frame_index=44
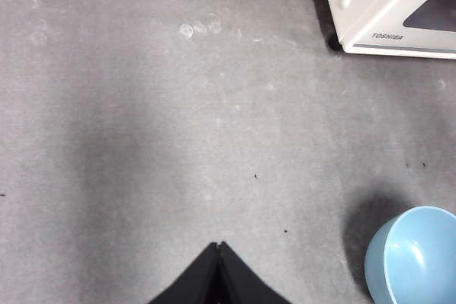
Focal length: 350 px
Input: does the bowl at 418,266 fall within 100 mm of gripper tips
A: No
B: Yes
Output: A
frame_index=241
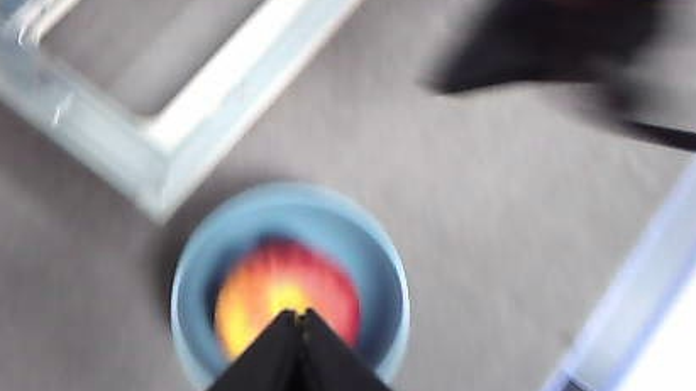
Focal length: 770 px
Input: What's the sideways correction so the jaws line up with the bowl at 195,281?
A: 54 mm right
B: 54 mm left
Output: B
